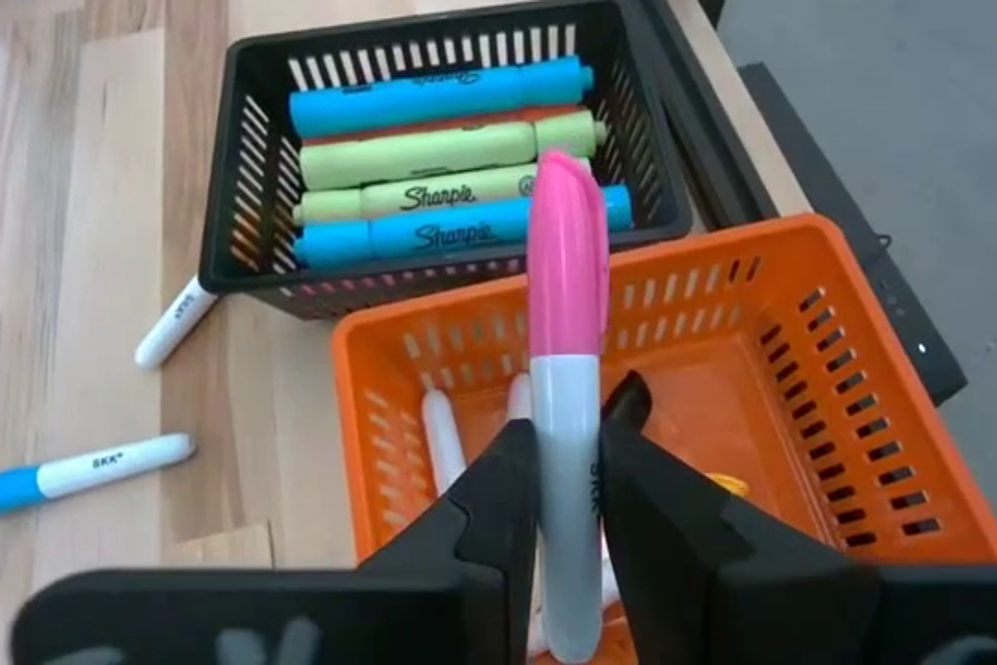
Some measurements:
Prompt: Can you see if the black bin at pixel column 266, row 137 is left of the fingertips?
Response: yes

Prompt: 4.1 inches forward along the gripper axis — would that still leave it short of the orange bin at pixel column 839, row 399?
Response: no

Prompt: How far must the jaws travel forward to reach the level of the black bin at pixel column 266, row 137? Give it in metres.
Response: 0.148 metres

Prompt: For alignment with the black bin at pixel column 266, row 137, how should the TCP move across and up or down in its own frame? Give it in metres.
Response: left: 0.104 metres; up: 0.046 metres

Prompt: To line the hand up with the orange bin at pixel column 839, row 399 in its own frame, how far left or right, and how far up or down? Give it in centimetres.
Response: right: 9.1 centimetres; down: 2.8 centimetres

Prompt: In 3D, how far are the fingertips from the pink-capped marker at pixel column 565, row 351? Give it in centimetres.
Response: 1.8 centimetres

